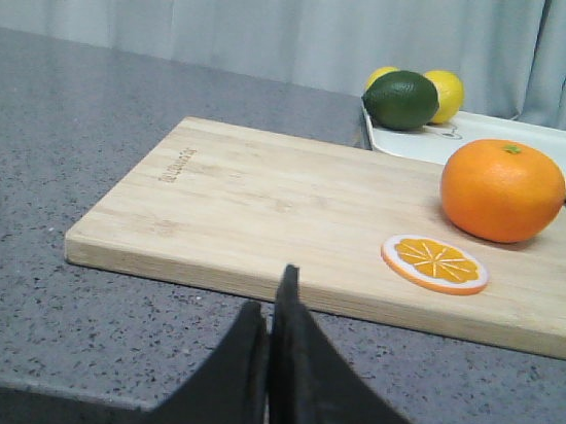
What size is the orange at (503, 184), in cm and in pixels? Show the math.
Real size ≈ 6.6 cm
Opposite edges: (489, 239), (515, 142)
Size in the image = √((515 − 489)² + (239 − 142)²) = 100 px
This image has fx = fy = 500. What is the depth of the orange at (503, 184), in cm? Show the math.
Depth = focal length × real size / size in the image = 500 × 6.6 / 100 = 33.0 cm
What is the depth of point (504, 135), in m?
0.687
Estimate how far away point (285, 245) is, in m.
0.283
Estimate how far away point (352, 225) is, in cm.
32.0
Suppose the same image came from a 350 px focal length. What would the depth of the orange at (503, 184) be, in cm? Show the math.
Depth = focal length × real size / size in the image = 350 × 6.6 / 100 = 23.1 cm
